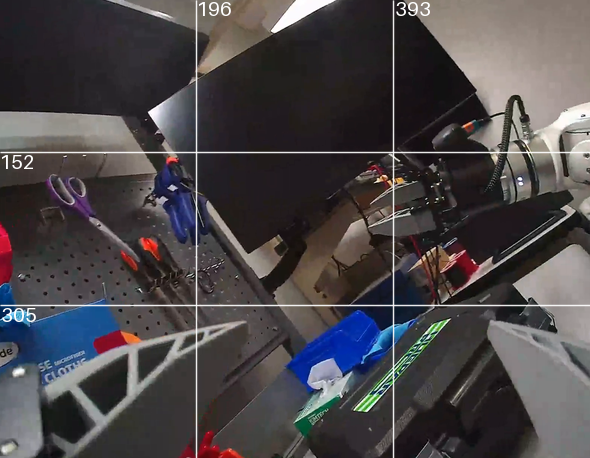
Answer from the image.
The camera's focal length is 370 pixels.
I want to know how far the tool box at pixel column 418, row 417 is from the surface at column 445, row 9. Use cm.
about 246.8 cm
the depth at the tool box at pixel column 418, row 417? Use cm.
about 28.3 cm
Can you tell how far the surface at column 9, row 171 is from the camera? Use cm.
about 79.7 cm
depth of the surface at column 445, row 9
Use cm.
about 204.8 cm
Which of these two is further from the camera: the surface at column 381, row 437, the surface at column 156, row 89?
the surface at column 156, row 89
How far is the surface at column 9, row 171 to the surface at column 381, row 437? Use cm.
about 92.3 cm
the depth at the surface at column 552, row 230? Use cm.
about 77.9 cm
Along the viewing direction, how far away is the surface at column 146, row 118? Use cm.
about 102.5 cm
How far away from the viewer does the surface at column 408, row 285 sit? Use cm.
about 103.1 cm
